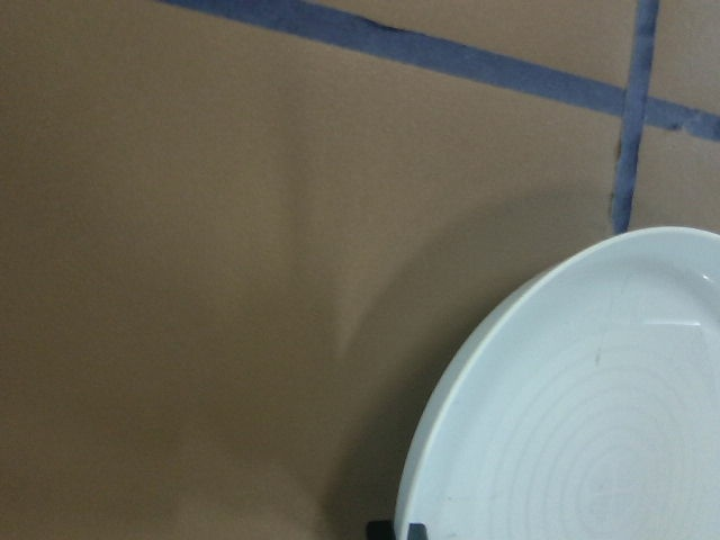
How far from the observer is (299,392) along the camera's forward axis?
0.149 metres

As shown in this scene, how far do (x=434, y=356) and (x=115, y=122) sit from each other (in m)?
0.110

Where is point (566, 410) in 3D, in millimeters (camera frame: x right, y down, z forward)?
(70, 47, 179)

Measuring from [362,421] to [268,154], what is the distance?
0.082 m

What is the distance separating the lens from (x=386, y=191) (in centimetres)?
15.3

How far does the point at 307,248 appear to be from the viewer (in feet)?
0.479

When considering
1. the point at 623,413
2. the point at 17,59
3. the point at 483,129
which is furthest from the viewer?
the point at 623,413

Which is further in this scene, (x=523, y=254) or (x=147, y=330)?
(x=523, y=254)

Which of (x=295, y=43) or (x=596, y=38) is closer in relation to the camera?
(x=295, y=43)

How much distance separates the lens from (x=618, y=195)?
0.183m

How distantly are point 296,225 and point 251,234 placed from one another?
1.3 centimetres

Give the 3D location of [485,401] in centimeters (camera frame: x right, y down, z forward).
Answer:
(3.9, 4.0, 16.6)

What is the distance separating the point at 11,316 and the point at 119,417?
0.116 feet

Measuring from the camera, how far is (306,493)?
15.3 cm

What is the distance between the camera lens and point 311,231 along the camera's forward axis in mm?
146

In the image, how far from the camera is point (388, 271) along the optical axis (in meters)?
0.155

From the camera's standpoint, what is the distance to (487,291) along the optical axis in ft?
0.552
